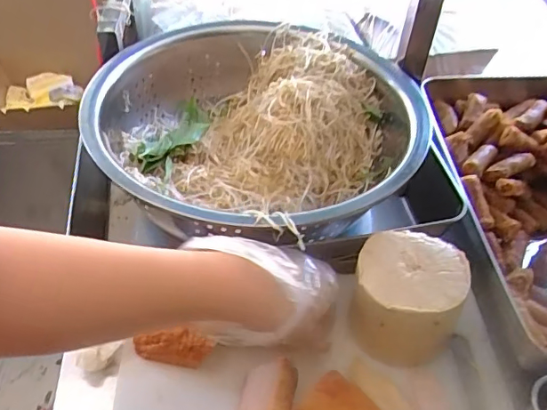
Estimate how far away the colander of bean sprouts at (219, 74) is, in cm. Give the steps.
Edge pixels: (81, 136), (430, 129)
Physical span: about 41.5 cm
Span in pixels = sqrt((430 - 81)^2 + (136 - 129)^2) = 349 px
Focal length: about 510 px
Distance = focal length * physical span / span in pixels = 510 * 41.5 / 349 = 60.6 cm
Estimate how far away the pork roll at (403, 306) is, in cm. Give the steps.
Edge pixels: (409, 231), (409, 366)
Physical span: about 12.5 cm
Span in pixels = 366 - 231 = 135 px
Distance = focal length * physical span / span in pixels = 510 * 12.5 / 135 = 47.2 cm
